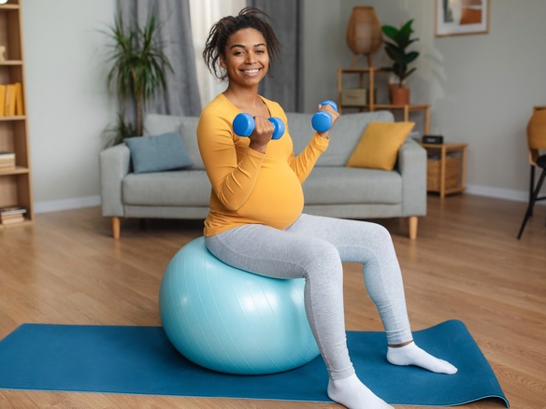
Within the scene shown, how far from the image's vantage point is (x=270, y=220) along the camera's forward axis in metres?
2.33

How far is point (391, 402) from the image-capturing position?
7.10ft

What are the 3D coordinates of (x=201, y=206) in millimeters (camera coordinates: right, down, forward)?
(-440, 14, 4410)

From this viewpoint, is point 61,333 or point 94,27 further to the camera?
point 94,27

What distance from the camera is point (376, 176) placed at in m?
4.37

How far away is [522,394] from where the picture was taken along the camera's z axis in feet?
7.37

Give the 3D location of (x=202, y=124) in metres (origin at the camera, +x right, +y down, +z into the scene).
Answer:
(-0.22, -0.25, 2.23)

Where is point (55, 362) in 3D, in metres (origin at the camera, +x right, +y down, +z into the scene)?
(-0.76, 0.55, 2.49)

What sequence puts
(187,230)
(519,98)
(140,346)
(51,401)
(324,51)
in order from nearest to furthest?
(51,401) → (140,346) → (187,230) → (519,98) → (324,51)

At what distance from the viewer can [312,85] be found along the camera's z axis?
704cm

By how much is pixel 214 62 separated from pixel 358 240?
0.75 meters

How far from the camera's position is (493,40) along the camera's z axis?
5700 mm

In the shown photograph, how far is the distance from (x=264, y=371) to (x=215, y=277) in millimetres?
350

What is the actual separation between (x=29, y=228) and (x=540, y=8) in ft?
13.1

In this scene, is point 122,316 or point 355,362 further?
point 122,316

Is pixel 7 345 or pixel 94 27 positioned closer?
pixel 7 345

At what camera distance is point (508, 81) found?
564cm

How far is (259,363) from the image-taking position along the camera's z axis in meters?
2.30

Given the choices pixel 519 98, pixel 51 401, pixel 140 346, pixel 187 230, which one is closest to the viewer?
pixel 51 401

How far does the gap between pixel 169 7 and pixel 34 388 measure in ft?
13.6

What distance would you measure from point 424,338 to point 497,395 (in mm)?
547

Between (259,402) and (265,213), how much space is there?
587 mm

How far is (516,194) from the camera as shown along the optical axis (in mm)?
5654
